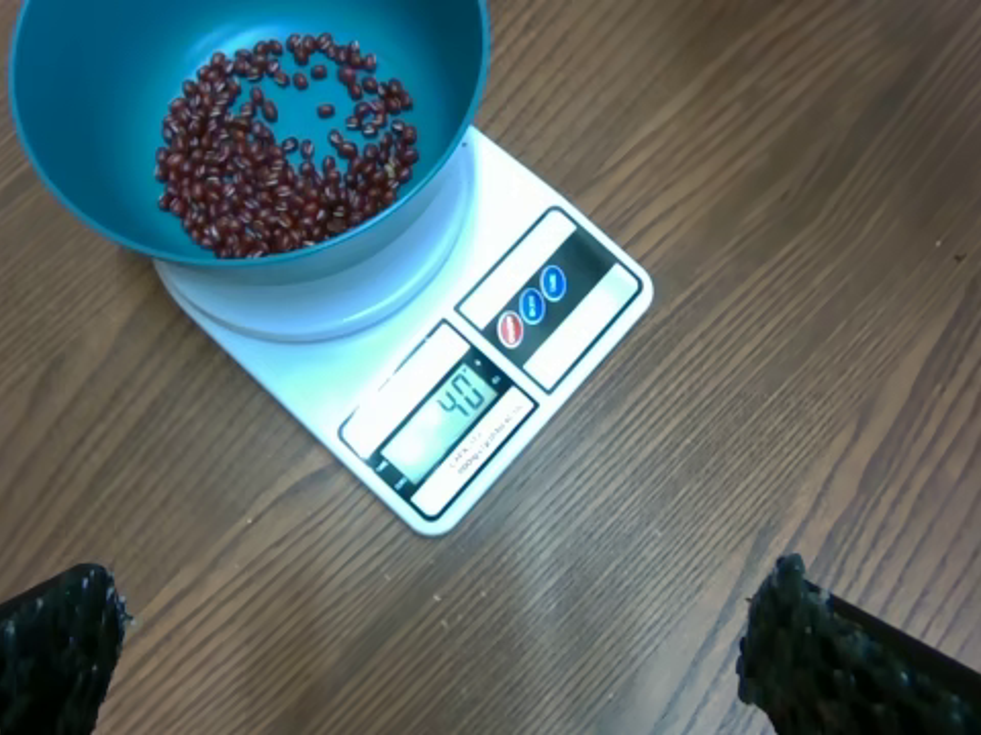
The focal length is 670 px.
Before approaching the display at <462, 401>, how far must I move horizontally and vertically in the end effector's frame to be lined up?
0.8 cm to the right / 6.3 cm down
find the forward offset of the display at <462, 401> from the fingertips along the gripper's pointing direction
17.5 cm
